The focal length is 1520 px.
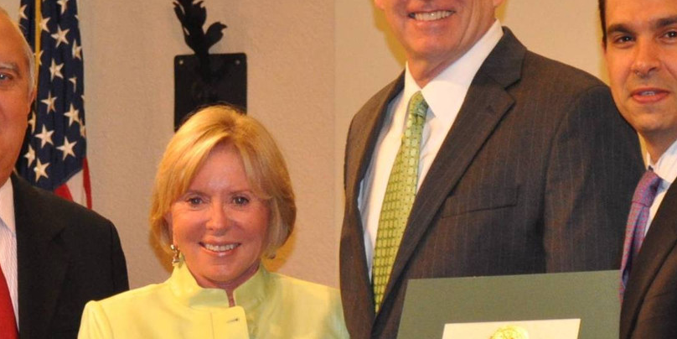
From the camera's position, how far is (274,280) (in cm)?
285

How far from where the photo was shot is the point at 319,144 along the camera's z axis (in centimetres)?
532

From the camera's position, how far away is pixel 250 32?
5.43m

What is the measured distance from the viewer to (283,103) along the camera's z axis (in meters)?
5.38

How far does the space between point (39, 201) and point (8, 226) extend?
109 millimetres

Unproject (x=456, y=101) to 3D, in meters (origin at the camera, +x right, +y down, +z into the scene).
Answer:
(0.21, -0.12, 2.76)

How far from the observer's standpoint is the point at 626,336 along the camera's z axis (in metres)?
2.50

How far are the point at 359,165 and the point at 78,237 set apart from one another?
648mm

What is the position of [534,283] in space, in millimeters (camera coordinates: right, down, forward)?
(311, 181, 2451)

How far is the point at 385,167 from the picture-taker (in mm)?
2845

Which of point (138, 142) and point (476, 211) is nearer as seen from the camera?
point (476, 211)

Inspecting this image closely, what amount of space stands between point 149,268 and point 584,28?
1723 mm

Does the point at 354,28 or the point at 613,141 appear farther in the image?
the point at 354,28

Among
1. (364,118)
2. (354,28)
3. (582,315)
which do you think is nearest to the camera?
(582,315)

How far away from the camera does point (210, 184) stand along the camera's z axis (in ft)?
9.12

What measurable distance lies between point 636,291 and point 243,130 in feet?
2.53

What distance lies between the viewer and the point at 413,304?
2.54 metres

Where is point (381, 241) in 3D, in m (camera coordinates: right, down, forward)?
(0.08, 0.13, 2.71)

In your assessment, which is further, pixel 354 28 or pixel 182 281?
pixel 354 28

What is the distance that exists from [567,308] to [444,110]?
50cm

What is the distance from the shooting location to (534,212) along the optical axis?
258 cm

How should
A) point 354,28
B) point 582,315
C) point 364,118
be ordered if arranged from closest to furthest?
point 582,315, point 364,118, point 354,28

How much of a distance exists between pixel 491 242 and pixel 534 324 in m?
0.19
